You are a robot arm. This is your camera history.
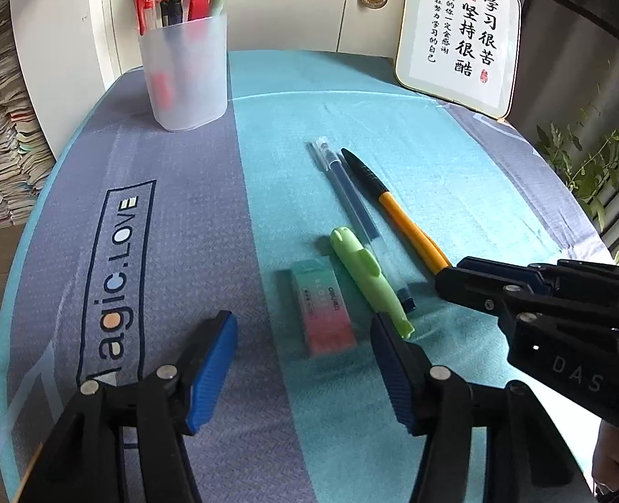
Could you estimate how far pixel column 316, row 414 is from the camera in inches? Depth: 4 inches.
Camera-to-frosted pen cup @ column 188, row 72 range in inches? That's 7 inches.
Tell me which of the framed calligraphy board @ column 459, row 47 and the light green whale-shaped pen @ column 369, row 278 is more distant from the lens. The farther one is the framed calligraphy board.
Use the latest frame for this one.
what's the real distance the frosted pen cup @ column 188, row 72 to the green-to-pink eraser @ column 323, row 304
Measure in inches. Just about 8 inches.
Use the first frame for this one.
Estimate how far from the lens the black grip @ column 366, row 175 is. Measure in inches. Estimated at 7 inches.
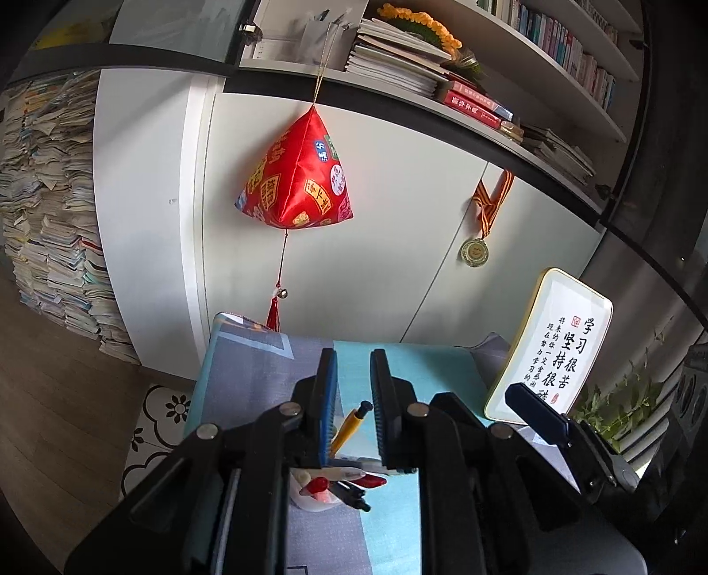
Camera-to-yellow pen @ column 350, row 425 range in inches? Its depth is about 7 inches.
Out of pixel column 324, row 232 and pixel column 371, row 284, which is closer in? Pretty sure it's pixel column 324, row 232.
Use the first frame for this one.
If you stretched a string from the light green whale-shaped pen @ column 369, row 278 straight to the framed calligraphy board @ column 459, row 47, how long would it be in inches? Estimated: 15 inches.
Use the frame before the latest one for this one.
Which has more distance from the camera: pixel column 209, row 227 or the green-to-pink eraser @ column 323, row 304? Pixel column 209, row 227 is the farther one.
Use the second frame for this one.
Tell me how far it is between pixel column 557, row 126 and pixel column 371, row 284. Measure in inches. Around 35 inches, point to point.
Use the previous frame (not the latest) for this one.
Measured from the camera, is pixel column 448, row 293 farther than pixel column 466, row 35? No
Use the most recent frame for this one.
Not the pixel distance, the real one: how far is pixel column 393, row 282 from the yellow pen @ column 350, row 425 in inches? Roughly 18 inches.
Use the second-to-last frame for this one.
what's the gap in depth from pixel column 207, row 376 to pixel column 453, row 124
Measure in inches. Roughly 8 inches.
